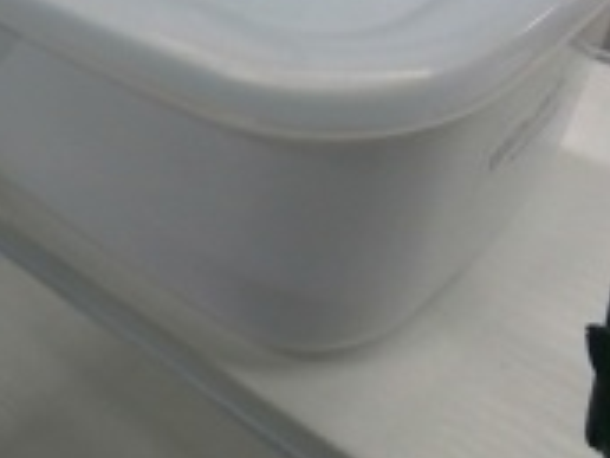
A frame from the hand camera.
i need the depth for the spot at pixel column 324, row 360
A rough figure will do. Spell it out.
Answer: fifteen centimetres
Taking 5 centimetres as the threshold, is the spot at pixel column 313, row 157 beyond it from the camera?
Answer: yes
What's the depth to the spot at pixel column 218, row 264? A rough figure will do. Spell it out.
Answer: fourteen centimetres
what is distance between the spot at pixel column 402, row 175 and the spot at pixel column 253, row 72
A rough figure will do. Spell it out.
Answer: three centimetres
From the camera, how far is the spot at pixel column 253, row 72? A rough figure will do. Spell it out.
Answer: eleven centimetres
